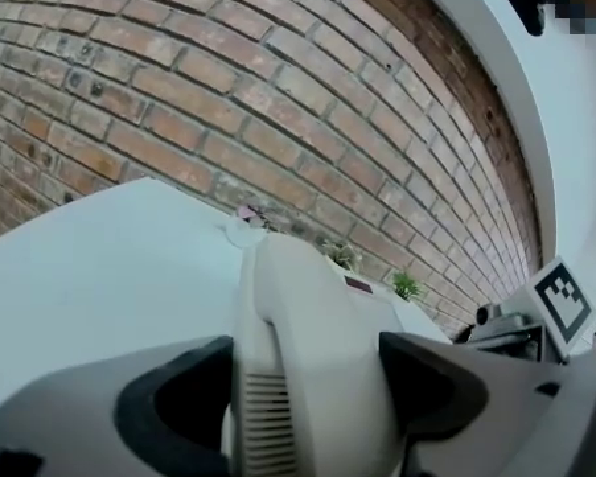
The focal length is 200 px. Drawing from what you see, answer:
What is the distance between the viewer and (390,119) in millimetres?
356

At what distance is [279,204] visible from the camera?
38.4 centimetres

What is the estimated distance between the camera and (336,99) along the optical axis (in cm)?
32.5

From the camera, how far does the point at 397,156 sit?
0.391m

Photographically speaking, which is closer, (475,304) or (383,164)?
(383,164)

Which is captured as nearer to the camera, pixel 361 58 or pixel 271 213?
pixel 271 213

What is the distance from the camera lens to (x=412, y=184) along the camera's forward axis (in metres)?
0.424

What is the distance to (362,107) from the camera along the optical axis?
33.9cm

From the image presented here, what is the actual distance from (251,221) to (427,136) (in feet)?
1.446

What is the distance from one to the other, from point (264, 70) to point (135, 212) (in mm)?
304

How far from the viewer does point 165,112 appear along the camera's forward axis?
0.916 ft

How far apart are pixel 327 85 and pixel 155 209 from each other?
35.3 centimetres

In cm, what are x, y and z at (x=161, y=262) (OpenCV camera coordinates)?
(-12.9, 2.2, 16.9)

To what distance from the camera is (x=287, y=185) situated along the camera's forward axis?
1.225 feet

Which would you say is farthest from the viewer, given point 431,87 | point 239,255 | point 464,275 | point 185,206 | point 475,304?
point 475,304

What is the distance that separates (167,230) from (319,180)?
27.8 cm

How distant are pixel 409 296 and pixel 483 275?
638 millimetres

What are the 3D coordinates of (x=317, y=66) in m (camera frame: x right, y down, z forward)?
(0.033, -0.313, 0.295)

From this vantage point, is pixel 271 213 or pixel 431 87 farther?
pixel 431 87

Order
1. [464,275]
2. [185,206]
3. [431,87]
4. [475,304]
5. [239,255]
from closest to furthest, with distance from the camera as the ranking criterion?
[239,255] → [185,206] → [431,87] → [464,275] → [475,304]

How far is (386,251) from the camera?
0.485 meters

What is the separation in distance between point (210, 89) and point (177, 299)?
337mm

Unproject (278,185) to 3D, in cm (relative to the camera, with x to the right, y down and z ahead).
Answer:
(-3.8, -10.0, 37.0)
